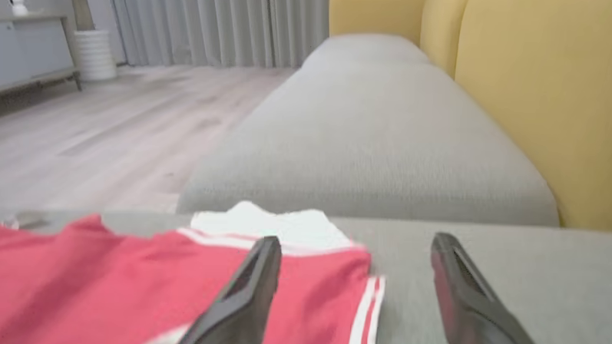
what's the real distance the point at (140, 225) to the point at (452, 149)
43.7 cm

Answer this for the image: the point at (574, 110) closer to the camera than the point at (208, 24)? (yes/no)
yes

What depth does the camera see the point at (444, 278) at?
8.6 cm

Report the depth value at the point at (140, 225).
37.2 cm

